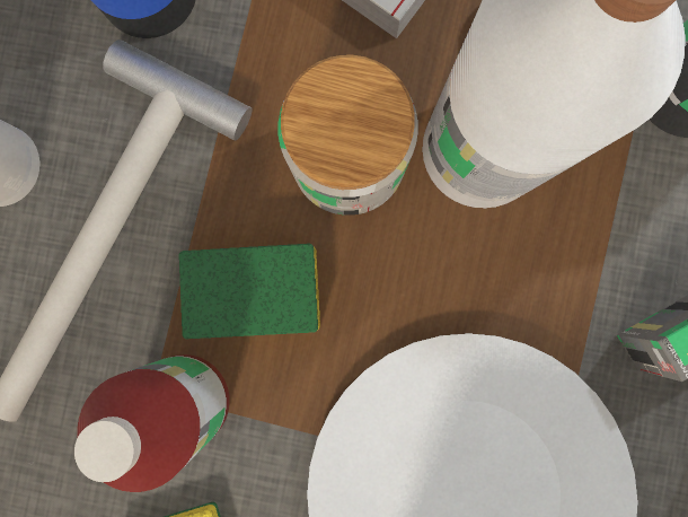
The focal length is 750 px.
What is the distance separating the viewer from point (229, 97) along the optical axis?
53.5cm

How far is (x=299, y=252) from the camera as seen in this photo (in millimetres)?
509

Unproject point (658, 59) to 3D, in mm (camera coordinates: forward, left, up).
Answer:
(286, -118, 75)

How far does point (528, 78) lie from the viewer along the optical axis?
298mm

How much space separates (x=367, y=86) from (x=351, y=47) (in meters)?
0.143

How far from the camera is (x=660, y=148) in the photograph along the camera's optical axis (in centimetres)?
55.0

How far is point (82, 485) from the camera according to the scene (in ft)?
1.783

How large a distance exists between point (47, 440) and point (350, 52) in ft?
1.196

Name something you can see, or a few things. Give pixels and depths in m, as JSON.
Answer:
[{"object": "sponge", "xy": [249, 291], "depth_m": 0.508}]

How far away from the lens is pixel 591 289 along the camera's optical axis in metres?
0.545

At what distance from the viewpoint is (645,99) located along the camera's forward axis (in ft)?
0.994

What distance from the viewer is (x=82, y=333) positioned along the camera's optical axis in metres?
0.549

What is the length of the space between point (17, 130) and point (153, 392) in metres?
0.249

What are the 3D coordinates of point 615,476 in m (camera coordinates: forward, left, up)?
(0.525, -0.186, -0.150)
